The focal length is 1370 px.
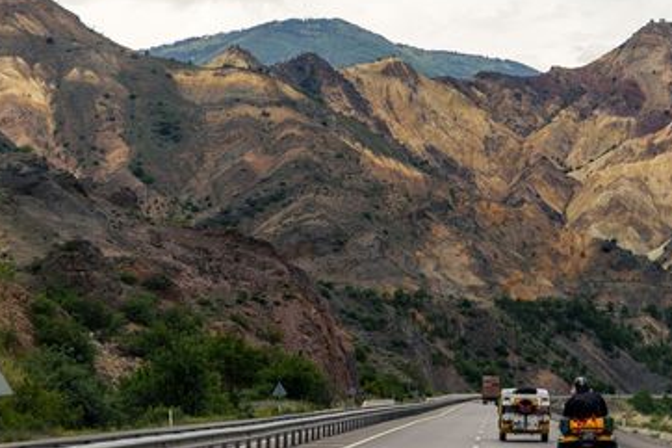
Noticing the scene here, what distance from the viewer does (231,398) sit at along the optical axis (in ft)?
200

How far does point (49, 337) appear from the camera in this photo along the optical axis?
6290 centimetres

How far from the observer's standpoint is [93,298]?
250ft

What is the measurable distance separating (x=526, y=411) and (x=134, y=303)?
43.8 m

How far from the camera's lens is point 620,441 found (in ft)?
128

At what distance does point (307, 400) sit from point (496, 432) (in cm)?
2567

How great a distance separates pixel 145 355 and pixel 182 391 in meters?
16.4

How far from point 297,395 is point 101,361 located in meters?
11.4

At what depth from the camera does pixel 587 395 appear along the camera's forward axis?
22.9 metres

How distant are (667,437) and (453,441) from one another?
7.31m

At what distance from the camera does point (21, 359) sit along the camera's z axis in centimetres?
5547

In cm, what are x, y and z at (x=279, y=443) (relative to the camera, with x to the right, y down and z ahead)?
(-143, 556, 3476)

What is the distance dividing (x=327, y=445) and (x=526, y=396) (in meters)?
6.01

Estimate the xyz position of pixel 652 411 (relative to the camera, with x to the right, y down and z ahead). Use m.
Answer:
(17.02, 10.08, 73.05)

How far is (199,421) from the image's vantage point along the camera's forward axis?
45509mm

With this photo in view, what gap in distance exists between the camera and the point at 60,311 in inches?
2736

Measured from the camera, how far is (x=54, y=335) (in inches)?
2475

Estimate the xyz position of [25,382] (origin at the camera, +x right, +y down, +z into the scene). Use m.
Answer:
(-9.38, 4.77, 41.67)
